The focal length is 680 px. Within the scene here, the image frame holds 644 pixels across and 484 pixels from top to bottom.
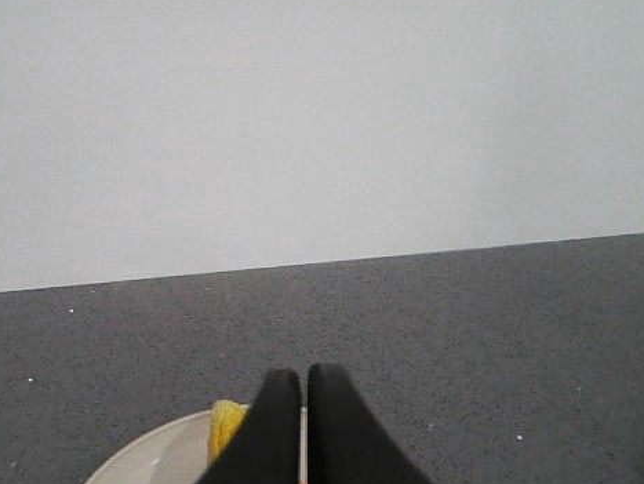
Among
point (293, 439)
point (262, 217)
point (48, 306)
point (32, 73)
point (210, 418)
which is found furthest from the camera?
point (262, 217)

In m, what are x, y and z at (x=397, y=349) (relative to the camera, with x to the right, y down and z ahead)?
(0.062, 0.088, 0.562)

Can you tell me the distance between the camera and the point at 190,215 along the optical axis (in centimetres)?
66.6

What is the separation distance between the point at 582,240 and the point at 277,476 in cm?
73.9

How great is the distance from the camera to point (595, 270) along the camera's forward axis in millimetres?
690

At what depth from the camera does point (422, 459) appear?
44.5 cm

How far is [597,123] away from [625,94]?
37 millimetres

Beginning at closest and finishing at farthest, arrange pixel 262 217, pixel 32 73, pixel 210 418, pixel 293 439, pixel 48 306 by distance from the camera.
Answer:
pixel 293 439
pixel 210 418
pixel 32 73
pixel 48 306
pixel 262 217

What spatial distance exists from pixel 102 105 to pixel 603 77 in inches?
19.10

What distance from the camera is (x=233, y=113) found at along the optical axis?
63.2 cm

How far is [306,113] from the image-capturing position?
25.43 inches

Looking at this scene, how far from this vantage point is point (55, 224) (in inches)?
25.35

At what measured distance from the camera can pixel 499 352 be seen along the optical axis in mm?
558

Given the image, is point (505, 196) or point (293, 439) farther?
point (505, 196)

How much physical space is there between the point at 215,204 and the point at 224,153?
0.053 meters

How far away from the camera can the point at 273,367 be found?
539 mm

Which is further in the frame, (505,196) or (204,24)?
(505,196)

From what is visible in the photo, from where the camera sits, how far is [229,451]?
0.086 metres

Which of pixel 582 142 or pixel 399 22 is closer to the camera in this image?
pixel 399 22

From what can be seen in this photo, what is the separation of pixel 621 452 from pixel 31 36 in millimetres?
551

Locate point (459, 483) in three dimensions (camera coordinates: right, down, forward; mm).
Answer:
(85, 149, 426)

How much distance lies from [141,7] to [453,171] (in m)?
0.338

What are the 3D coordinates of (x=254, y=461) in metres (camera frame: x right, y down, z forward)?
(-0.008, 0.026, 0.082)
